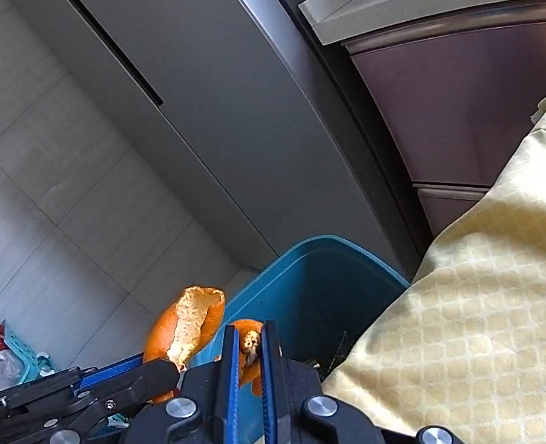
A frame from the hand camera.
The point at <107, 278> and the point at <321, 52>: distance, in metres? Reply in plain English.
The vector from the point at <107, 278> to the point at <321, 52> has a length of 1.09 m.
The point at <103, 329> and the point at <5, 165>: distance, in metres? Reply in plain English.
The vector from the point at <103, 329> to the point at <5, 165> has a length of 0.71 m.
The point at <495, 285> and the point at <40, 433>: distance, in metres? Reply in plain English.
The vector from the point at <495, 285> to the point at <40, 433> has a length of 0.23 m.
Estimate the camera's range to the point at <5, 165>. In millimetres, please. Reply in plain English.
From the viewpoint of this photo, the point at <5, 165> is 1016 mm away.
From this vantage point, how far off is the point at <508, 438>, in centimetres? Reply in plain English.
The point at <508, 438> appears at a camera distance of 11 cm.
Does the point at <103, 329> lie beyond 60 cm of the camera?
Yes
